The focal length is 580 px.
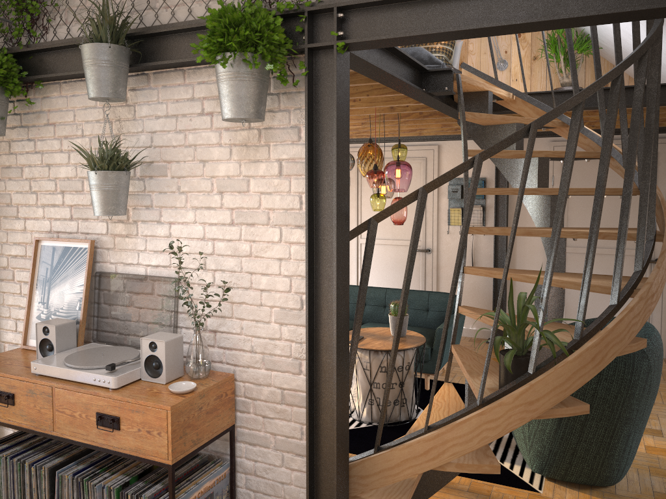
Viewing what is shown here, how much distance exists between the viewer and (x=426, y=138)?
6.91 m

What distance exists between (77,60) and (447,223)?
16.2ft

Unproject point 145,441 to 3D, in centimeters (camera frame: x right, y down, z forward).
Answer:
(-74, 85, 226)

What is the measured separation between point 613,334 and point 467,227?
0.78m

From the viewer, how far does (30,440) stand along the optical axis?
2.82m

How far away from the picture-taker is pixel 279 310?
98.6 inches

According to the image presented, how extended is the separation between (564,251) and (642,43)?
110 centimetres

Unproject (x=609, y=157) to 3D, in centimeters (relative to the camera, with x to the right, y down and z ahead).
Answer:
(117, -29, 245)

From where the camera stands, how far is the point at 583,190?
328cm

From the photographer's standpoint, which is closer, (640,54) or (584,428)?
(640,54)

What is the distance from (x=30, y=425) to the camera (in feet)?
8.34

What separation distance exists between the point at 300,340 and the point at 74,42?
5.90 ft

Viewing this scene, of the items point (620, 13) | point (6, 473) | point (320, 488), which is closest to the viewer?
point (620, 13)

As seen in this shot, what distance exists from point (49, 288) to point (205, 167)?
113 cm

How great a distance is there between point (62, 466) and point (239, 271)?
119 centimetres

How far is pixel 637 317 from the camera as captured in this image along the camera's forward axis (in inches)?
98.6

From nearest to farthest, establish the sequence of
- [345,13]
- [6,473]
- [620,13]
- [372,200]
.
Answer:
[620,13], [345,13], [6,473], [372,200]

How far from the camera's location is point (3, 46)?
3.04 m

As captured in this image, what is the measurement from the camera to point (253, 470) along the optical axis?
2616 millimetres

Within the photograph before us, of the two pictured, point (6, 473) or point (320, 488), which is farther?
point (6, 473)

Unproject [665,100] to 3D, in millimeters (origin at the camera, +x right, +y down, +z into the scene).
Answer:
(2267, -852, 3935)

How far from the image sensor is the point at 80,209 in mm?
2964
